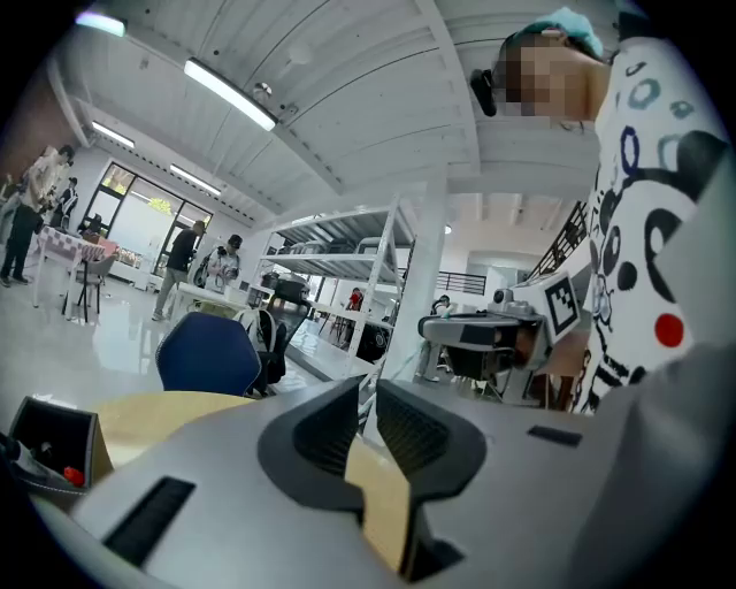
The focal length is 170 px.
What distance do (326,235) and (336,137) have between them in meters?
1.256

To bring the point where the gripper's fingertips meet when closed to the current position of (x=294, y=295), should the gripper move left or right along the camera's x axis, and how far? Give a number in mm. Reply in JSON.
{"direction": "left", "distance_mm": 584}

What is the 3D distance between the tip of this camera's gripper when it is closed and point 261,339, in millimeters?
1228

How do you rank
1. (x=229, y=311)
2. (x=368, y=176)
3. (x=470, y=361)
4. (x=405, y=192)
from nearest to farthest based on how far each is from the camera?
(x=470, y=361) < (x=229, y=311) < (x=405, y=192) < (x=368, y=176)

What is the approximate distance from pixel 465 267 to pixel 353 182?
21.933 ft

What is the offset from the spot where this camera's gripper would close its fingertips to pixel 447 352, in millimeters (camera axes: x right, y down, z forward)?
(101, 27, 109)

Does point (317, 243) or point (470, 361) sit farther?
point (317, 243)

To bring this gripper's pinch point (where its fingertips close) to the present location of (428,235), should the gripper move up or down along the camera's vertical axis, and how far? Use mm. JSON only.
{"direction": "up", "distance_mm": 611}

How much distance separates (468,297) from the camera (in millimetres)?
6821

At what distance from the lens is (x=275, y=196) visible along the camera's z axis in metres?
3.259

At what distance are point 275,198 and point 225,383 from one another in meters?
4.022

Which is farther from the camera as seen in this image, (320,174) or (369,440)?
(320,174)

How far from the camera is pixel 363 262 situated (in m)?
1.393

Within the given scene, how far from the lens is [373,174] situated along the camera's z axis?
2.193m

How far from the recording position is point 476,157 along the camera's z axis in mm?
1270

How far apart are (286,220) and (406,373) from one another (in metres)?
3.950

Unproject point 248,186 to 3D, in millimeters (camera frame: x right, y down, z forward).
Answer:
(-2557, -2310, 2952)

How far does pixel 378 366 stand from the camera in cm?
143.6

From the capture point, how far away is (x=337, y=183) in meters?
2.442

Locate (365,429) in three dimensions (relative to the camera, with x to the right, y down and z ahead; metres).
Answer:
(-0.027, 1.286, 1.399)

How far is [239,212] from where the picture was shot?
13.900ft

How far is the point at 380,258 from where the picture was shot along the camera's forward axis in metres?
1.170

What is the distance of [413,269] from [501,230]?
26.422 ft

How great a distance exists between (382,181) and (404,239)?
1143 mm

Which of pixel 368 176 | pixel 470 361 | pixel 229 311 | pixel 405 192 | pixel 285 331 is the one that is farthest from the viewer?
pixel 368 176

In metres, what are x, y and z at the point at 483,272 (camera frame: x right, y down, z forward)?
(5.385, -1.030, 7.195)

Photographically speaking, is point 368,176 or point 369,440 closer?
point 369,440
